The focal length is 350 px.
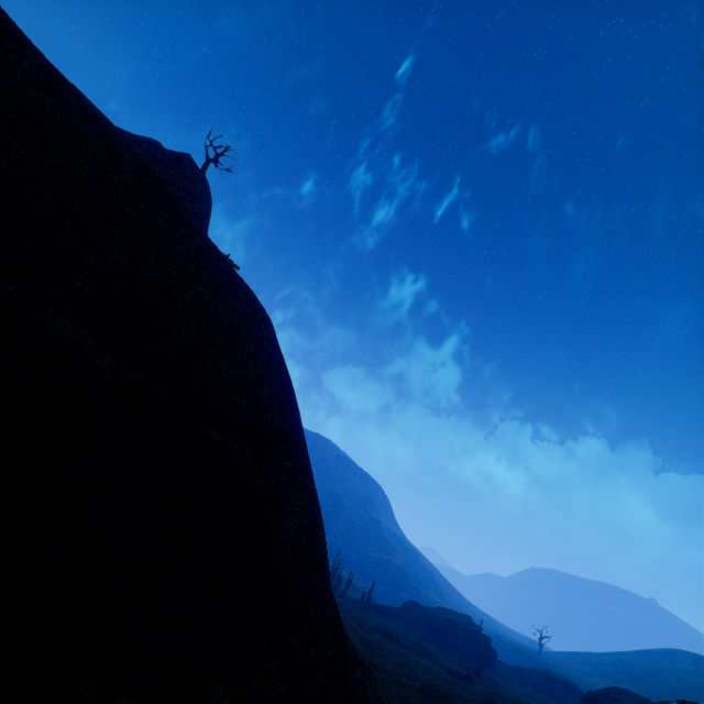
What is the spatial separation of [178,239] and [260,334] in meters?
4.63

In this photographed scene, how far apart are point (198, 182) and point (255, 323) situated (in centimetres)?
1339

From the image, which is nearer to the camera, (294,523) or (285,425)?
(294,523)

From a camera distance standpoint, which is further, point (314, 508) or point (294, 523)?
point (314, 508)

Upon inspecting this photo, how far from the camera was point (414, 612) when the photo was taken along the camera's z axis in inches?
2184

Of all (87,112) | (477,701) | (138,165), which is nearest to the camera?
(87,112)

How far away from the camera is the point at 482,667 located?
3869cm

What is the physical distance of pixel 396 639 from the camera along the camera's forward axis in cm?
3497

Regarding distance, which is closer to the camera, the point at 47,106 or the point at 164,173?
the point at 47,106

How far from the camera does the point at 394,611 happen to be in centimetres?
5728

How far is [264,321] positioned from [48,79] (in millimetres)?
9290

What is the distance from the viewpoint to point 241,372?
13.0m

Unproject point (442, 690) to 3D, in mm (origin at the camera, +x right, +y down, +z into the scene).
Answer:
(5555, 20705, 21547)

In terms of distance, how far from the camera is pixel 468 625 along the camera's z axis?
52688 millimetres

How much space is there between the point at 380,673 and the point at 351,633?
695 centimetres

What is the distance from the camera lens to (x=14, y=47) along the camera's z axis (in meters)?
8.15

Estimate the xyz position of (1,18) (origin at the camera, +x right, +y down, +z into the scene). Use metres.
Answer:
(-8.20, -7.82, 8.24)

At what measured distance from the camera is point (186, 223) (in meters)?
13.6

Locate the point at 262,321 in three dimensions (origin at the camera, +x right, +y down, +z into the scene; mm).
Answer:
(-3838, -1295, 15070)

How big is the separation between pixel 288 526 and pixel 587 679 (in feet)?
333

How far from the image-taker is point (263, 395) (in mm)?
13445

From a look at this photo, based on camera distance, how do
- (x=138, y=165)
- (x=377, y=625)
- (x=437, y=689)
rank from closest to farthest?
(x=138, y=165), (x=437, y=689), (x=377, y=625)

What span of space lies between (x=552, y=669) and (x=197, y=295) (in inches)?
3873
